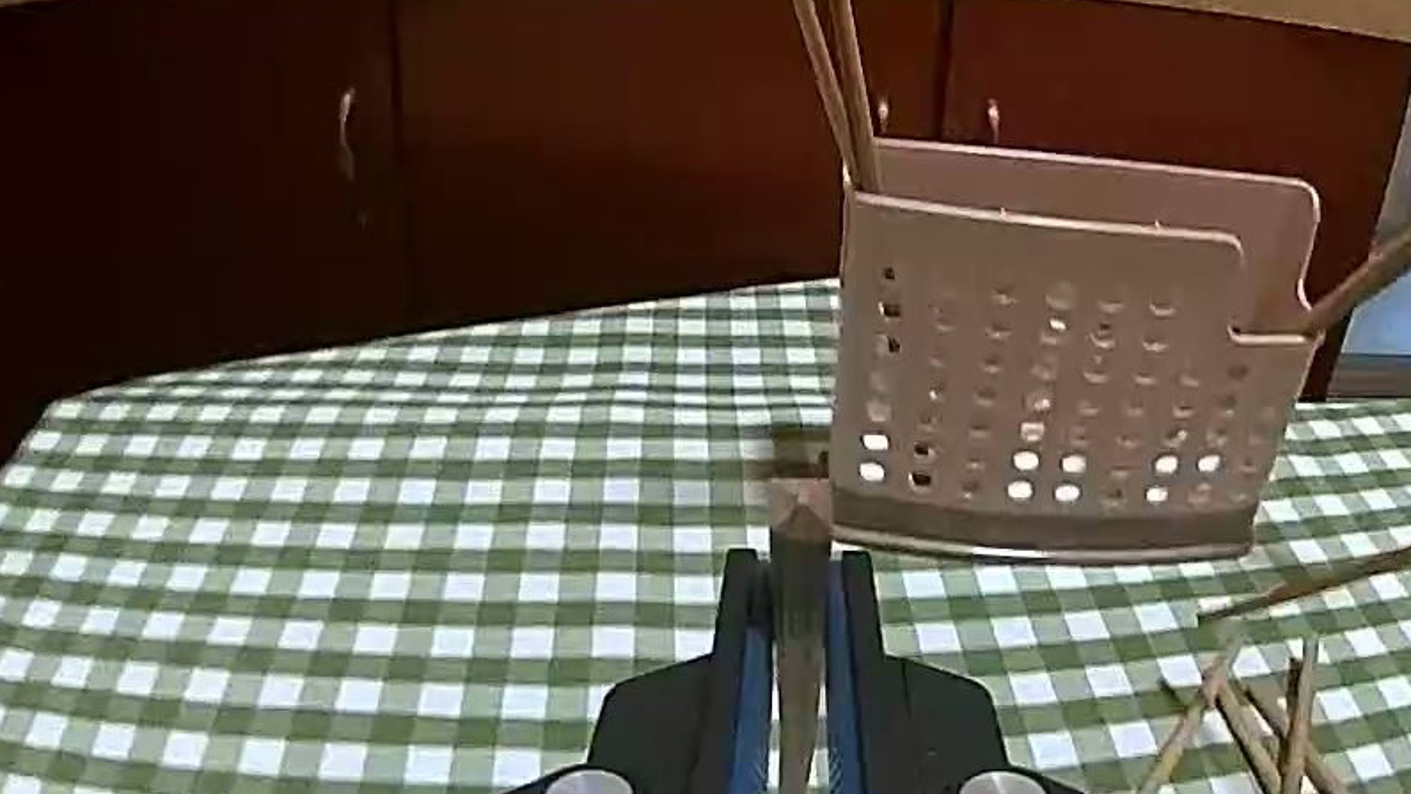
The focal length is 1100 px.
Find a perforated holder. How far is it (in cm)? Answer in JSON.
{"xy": [1071, 345], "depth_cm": 37.3}
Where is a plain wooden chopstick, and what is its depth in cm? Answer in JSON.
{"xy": [1179, 738], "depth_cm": 33.2}
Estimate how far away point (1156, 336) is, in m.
0.372
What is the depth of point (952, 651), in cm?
37.5
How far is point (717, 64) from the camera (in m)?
0.693
